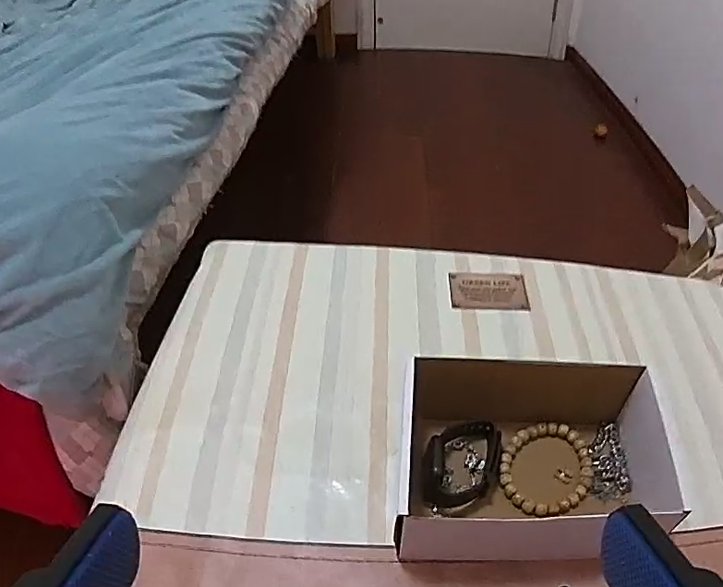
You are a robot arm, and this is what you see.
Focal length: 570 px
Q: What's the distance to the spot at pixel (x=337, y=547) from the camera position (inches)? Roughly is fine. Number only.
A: 14
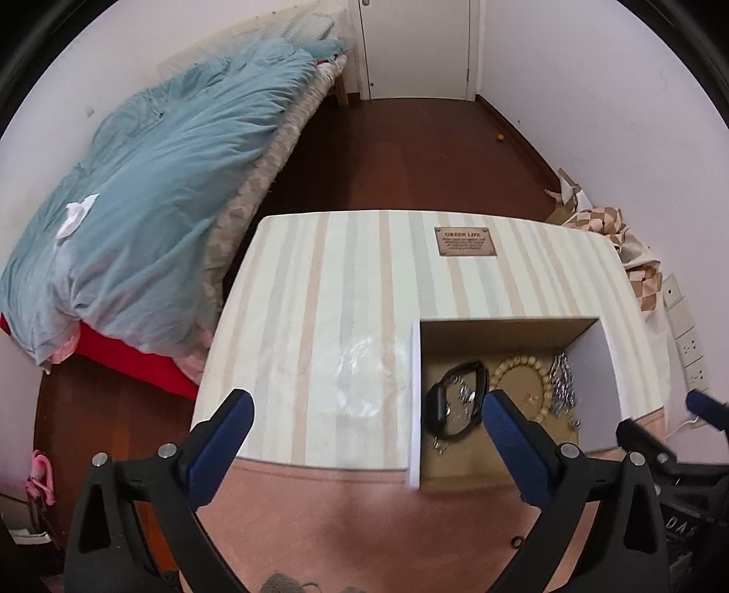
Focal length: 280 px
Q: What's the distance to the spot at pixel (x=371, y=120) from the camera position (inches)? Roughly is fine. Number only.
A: 60
